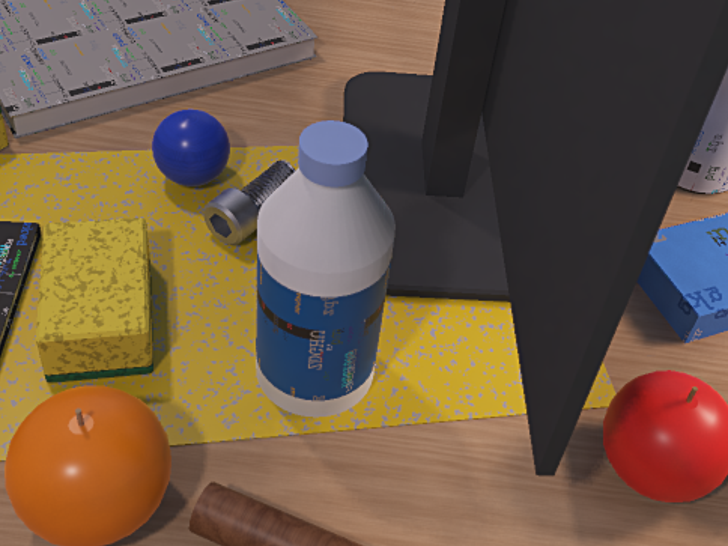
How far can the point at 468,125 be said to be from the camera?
58.5cm

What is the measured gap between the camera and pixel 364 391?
52.4cm

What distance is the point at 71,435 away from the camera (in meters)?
0.42

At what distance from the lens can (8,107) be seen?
0.64m

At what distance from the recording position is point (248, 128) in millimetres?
675

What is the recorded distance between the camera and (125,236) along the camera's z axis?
541 millimetres

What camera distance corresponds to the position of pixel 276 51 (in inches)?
28.25

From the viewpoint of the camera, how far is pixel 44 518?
416 millimetres

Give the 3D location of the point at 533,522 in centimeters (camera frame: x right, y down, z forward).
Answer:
(8.5, 12.5, 48.4)

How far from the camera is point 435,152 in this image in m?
0.60

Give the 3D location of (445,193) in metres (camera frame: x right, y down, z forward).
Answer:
(0.054, -0.052, 0.626)
